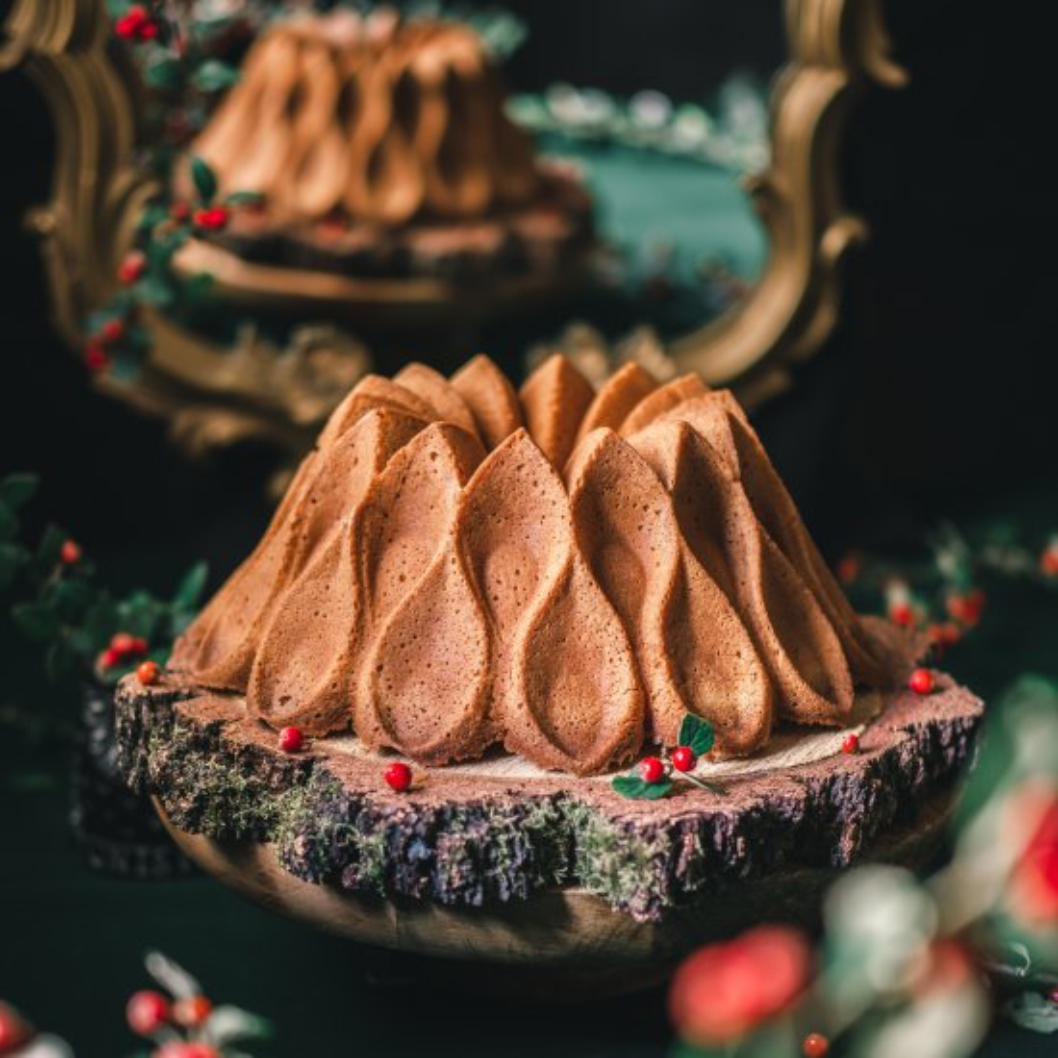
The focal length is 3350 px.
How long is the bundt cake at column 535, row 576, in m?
0.229 meters
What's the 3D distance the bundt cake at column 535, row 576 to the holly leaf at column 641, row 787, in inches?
3.6 inches
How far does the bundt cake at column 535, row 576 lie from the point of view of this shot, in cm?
116.0 centimeters
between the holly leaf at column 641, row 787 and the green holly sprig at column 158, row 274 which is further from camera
The green holly sprig
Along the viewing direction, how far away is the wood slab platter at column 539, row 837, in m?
1.108 meters
